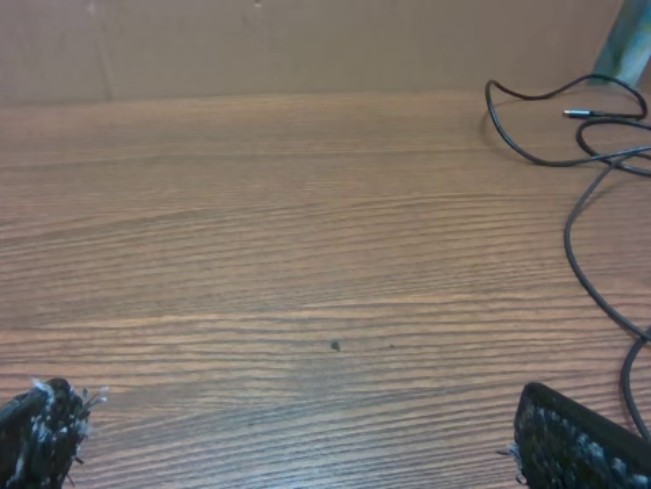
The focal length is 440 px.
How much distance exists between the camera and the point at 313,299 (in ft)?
1.027

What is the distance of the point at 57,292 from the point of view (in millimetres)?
305

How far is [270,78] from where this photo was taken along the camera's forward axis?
0.575 m

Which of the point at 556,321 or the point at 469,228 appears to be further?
the point at 469,228

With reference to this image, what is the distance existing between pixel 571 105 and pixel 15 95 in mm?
725

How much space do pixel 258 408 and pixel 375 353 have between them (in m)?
0.080

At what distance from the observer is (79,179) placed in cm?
41.5

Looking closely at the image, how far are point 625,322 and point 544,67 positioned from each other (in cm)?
45.2

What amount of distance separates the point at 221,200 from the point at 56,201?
15.1cm

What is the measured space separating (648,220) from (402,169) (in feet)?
0.733

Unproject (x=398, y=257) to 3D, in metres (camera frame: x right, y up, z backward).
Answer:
(0.057, -0.010, -0.351)

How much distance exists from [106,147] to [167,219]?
16.0 cm

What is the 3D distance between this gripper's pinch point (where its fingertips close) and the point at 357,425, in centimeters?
16.5

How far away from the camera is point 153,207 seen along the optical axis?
387 millimetres

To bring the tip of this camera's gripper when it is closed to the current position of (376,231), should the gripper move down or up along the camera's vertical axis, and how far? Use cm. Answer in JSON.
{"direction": "up", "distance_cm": 4.5}

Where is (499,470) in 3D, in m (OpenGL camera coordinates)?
(0.089, -0.116, -0.230)

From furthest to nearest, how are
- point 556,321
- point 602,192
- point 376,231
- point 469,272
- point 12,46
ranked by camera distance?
point 12,46, point 602,192, point 376,231, point 469,272, point 556,321

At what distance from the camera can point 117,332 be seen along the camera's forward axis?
282 millimetres

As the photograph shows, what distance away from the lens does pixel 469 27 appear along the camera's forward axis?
0.576m

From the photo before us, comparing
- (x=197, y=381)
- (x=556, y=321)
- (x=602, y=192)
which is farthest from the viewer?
(x=602, y=192)

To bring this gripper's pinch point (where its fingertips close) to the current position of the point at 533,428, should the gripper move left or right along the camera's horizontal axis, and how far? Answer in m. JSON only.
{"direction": "right", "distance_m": 0.047}

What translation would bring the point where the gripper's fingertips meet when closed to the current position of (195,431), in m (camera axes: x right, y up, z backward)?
(-0.066, -0.067, -0.142)

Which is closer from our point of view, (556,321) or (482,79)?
(556,321)

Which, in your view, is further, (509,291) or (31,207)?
(31,207)

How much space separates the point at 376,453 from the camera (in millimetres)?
234

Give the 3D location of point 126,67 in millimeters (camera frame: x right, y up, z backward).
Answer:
(-250, 223, -537)

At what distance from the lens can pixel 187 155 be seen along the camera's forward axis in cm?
45.6
